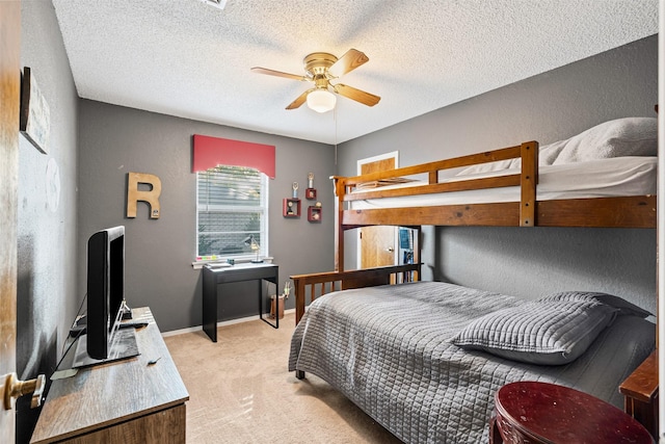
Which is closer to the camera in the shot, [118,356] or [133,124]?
[118,356]

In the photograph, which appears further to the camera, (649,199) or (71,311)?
(71,311)

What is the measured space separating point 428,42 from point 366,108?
124cm

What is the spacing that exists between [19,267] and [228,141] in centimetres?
290

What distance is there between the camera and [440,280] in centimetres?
338

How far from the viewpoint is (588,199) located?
1.46 meters

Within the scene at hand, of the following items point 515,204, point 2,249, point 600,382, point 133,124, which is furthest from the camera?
point 133,124

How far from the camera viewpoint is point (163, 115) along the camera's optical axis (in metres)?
3.43

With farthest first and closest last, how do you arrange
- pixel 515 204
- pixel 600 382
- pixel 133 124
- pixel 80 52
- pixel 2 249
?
pixel 133 124
pixel 80 52
pixel 515 204
pixel 600 382
pixel 2 249

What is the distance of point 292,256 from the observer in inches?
170

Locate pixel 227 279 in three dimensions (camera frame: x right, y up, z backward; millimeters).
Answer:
(-1097, -594, -3424)

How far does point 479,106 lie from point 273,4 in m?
2.04

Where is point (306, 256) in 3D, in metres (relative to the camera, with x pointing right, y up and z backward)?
(-0.36, -0.46, -4.43)

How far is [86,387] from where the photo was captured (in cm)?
121

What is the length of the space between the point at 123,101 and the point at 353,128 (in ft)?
7.87

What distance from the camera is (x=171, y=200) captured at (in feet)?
11.5

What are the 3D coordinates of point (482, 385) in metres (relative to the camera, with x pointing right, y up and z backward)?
(0.64, -0.70, -1.41)

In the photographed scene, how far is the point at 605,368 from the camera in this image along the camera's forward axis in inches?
52.4

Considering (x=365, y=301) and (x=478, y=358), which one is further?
(x=365, y=301)

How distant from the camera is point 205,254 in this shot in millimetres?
3748

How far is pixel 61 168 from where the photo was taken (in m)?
2.00

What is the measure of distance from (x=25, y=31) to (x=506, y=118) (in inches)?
119

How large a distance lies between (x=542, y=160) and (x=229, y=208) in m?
3.13
